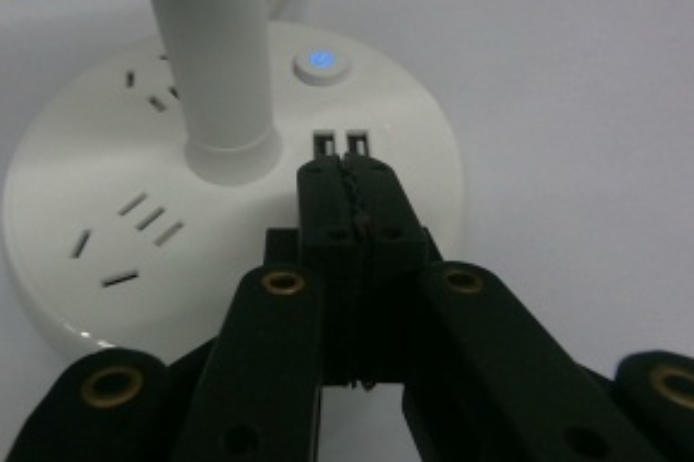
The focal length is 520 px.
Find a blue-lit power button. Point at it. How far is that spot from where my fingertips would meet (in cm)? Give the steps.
Where the fingertips would meet: pixel (338, 191), depth ~ 11.2 cm
Blue-lit power button: pixel (321, 65), depth ~ 15.1 cm
Forward = object depth - fingertip depth = 15.1 - 11.2 = 3.9 cm
Right of the fingertips ~ -0.1 cm
Down from the fingertips ~ -3.6 cm
Total distance = sqrt(forward**2 + right**2 + down**2) = sqrt(3.9**2 + (-0.1)**2 + (-3.6)**2) = 5.3 cm
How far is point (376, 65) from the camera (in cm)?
15.4
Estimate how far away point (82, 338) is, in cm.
10.4
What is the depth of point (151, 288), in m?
0.109
